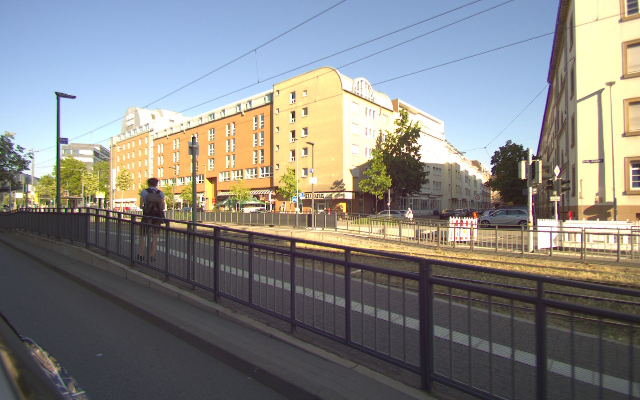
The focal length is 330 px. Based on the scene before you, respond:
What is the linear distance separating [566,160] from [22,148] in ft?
127

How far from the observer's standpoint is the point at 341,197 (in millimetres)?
41644

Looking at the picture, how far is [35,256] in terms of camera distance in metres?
8.96

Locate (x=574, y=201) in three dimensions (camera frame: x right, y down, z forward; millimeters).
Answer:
(17001, 196, 21778)

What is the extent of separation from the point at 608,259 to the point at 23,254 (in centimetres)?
1684

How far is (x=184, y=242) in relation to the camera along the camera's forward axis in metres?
9.15

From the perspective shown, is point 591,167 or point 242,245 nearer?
point 242,245

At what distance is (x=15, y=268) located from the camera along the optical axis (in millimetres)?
7914

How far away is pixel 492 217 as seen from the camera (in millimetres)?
27214

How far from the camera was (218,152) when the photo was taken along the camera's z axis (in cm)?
6105

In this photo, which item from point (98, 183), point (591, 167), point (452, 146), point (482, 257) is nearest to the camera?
point (482, 257)

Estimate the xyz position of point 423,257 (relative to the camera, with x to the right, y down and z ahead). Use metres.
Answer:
(3.35, 1.76, 10.26)

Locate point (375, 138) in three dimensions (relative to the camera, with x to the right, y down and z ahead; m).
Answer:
(8.62, -8.32, 47.30)

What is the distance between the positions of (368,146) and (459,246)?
34.2m

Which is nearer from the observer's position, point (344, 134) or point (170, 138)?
point (344, 134)

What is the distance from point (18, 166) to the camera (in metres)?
20.9

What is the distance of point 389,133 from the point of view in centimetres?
4481

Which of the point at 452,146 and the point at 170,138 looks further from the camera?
the point at 452,146

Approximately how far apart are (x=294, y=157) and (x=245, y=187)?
792 centimetres

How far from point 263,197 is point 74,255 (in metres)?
43.3

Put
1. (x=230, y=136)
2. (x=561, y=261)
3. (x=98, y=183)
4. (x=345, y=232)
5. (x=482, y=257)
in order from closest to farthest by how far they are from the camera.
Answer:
1. (x=561, y=261)
2. (x=482, y=257)
3. (x=345, y=232)
4. (x=98, y=183)
5. (x=230, y=136)

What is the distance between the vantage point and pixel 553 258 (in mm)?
9539

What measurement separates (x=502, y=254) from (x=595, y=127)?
47.4 feet
